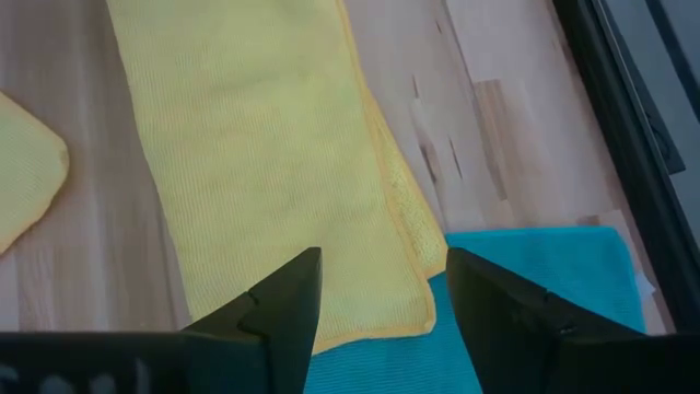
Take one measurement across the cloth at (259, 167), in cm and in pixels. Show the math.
Real span ≈ 15.4 cm
Opposite edges: (159, 197), (388, 131)
Apparent span = √((388 - 159)² + (197 - 131)²) = 238 px
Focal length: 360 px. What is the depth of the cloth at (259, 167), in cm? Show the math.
Depth = focal length · real span / apparent span = 360 · 15.4 / 238 = 23.3 cm
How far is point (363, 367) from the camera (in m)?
0.21
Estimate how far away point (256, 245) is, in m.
0.22
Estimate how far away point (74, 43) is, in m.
0.23
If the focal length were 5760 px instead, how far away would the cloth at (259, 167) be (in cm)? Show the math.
Depth = focal length · real span / apparent span = 5760 · 15.4 / 238 = 372.7 cm
